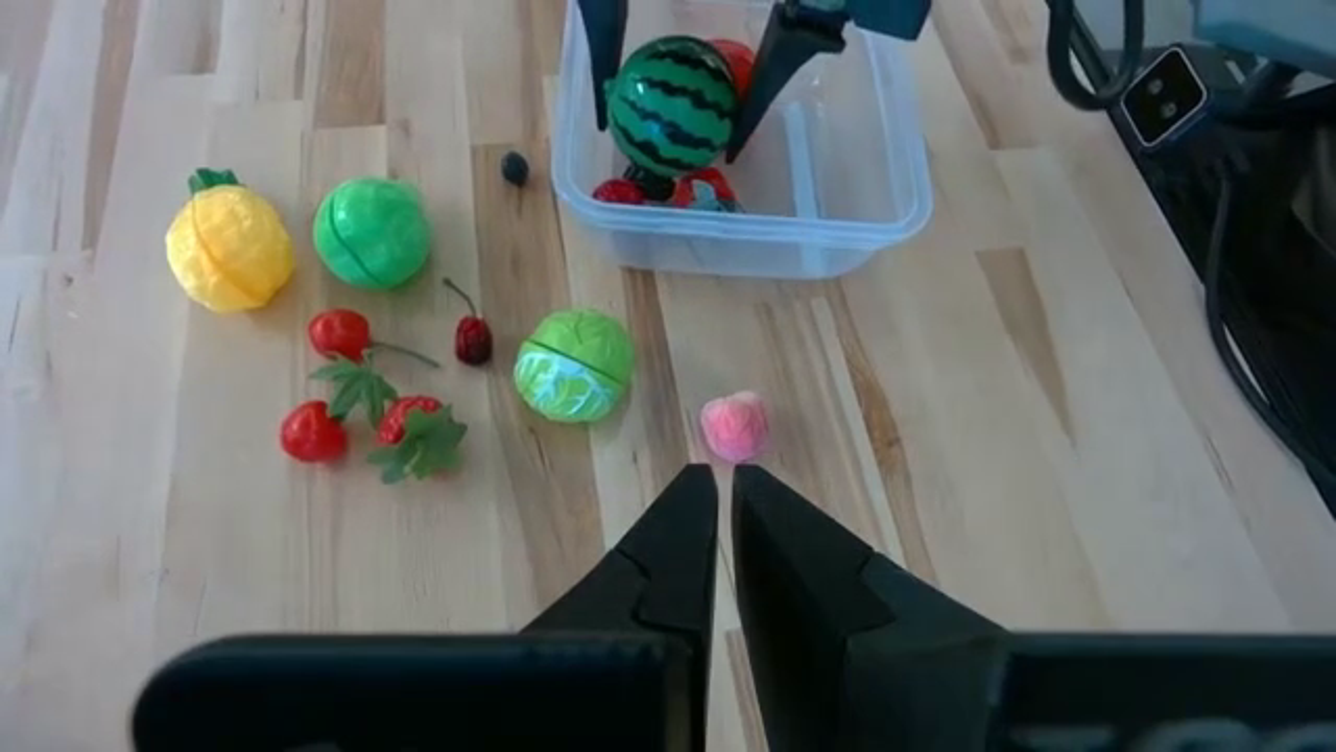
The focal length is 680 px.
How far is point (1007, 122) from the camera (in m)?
0.43
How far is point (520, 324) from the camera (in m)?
0.33
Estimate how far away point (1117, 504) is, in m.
0.33
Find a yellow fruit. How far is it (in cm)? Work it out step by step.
Position in the image: (230, 247)
Opposite edges: (202, 306), (258, 194)
Size in pixels = sqrt((258 - 202)^2 + (306 - 194)^2) = 125 px
Actual size ≈ 5.6 cm
Distance = focal length * actual size / size in pixels = 680 * 5.6 / 125 = 30.5 cm
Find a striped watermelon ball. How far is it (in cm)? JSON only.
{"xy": [673, 109], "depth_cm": 29.8}
